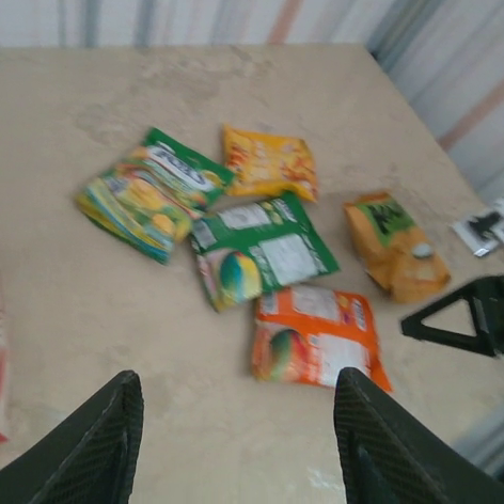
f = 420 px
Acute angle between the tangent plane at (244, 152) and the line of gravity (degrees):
86°
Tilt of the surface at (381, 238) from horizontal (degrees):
20°
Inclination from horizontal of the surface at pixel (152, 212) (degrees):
6°
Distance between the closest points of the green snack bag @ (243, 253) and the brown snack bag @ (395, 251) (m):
0.050 meters
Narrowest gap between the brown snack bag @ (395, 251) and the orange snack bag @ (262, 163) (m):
0.039 meters
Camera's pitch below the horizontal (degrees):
54°
